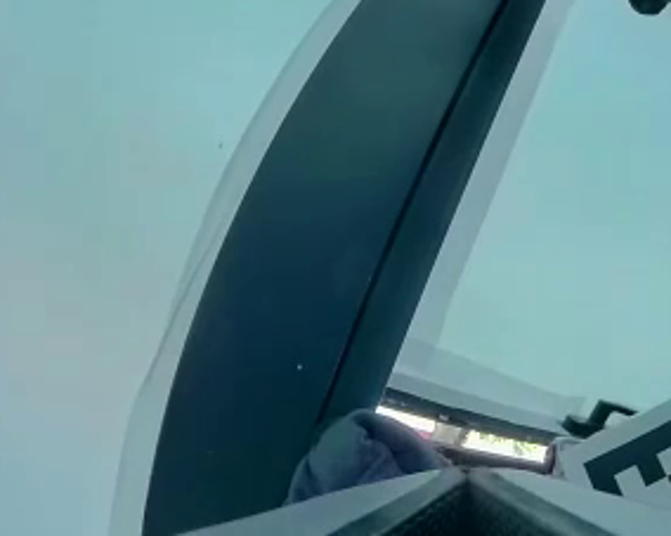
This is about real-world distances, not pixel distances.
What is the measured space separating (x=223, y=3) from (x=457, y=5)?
9.39 inches

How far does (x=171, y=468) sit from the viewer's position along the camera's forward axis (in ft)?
0.59

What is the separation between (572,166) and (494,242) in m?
0.16

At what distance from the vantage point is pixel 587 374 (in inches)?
16.82

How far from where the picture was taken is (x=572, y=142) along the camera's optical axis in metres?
0.39

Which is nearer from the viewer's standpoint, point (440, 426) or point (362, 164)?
point (362, 164)

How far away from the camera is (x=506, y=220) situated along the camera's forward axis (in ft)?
1.33

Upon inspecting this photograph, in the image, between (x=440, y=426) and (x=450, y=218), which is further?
(x=440, y=426)

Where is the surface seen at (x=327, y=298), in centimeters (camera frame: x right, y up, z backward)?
(-0.4, -1.6, -18.8)

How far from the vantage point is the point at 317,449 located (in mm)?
181

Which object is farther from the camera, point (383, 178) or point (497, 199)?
point (497, 199)

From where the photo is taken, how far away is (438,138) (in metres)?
0.22

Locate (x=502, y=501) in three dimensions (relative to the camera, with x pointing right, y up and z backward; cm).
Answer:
(3.9, -6.1, -7.3)

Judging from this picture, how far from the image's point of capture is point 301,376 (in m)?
0.19

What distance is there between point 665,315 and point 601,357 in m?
0.16

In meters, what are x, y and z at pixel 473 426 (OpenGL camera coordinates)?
(0.158, -0.194, -0.383)

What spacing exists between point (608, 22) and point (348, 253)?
552 mm

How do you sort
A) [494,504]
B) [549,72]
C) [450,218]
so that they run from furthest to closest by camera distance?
[549,72], [450,218], [494,504]

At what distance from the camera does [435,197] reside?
223 millimetres

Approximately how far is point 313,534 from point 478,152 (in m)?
0.24

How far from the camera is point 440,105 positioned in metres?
0.20

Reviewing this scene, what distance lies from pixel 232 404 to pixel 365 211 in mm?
121

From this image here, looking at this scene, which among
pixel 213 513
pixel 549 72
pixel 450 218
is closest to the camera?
pixel 213 513
